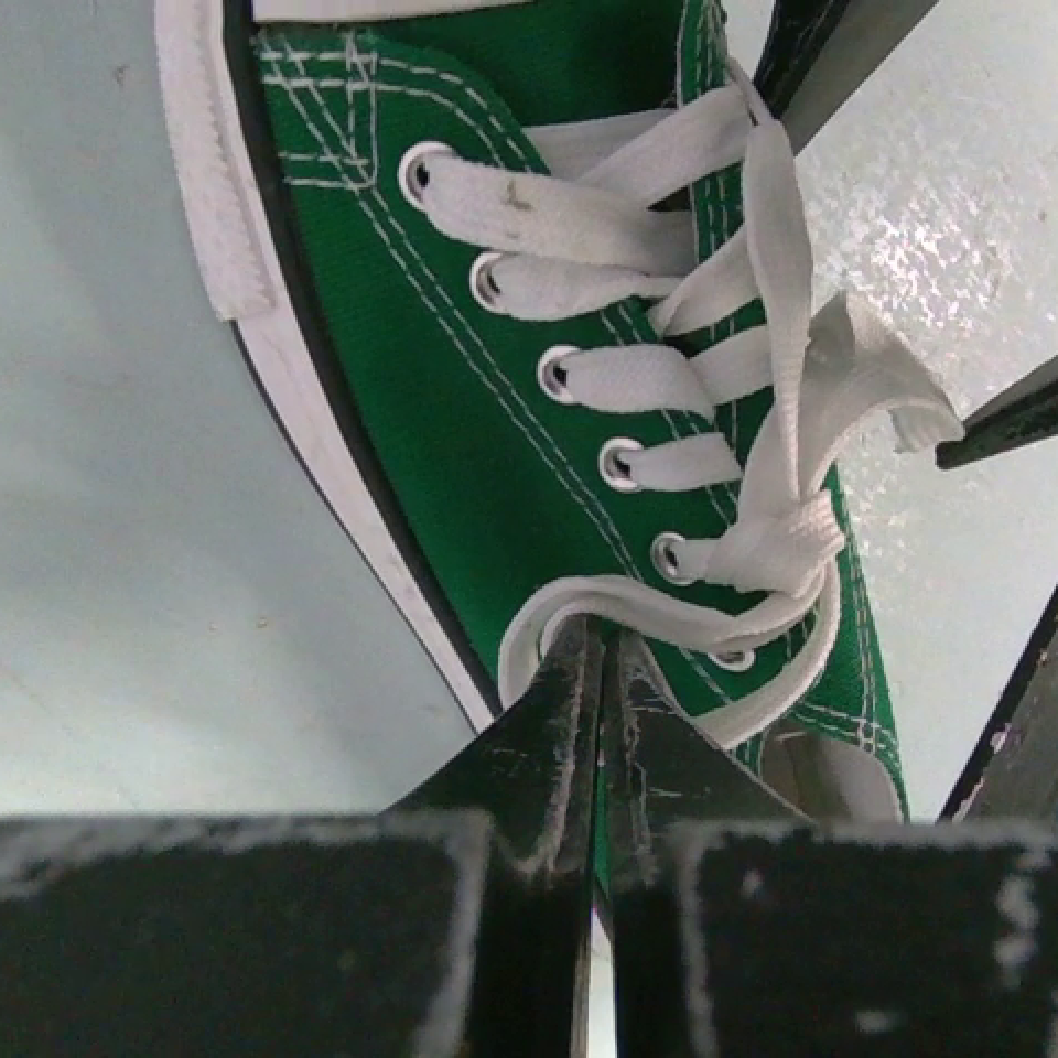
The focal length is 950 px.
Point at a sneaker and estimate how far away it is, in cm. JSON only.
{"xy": [567, 391], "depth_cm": 14.5}
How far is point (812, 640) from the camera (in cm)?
14.5
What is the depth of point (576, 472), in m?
0.150
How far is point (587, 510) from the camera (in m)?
0.152
